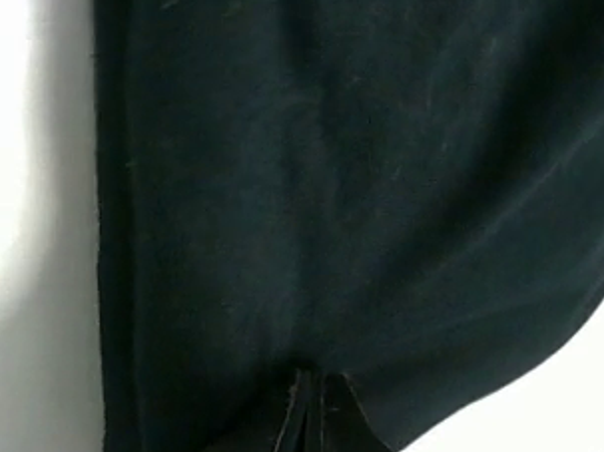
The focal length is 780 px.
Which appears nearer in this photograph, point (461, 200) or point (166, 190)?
point (166, 190)

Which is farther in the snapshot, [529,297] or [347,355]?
[529,297]

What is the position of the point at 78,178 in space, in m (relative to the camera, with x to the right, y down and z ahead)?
(-0.028, -0.006, 0.100)

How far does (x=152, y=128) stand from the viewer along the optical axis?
0.342 ft

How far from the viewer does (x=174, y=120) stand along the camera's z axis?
10.6 cm

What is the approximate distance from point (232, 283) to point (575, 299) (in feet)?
0.457

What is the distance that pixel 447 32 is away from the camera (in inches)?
5.60

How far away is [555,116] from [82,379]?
11.3 cm

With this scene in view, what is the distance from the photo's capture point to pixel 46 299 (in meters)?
0.105

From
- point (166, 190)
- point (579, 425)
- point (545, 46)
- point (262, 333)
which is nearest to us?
point (166, 190)

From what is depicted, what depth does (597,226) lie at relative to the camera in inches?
8.37

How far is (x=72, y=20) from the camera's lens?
0.297ft

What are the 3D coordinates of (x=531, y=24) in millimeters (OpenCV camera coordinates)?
(47, -41, 160)

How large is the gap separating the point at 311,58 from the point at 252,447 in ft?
0.196

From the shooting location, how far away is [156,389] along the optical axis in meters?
0.124

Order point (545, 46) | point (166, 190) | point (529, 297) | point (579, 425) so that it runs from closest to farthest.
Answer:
point (166, 190), point (545, 46), point (529, 297), point (579, 425)

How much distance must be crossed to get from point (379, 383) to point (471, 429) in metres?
0.082

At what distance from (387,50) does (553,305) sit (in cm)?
11.6

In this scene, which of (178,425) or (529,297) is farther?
(529,297)

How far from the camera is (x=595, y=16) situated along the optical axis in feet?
0.556

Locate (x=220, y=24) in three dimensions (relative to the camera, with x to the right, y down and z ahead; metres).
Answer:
(-0.011, -0.026, 0.105)

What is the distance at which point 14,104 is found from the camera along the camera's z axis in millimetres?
89

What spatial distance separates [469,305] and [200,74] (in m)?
0.106
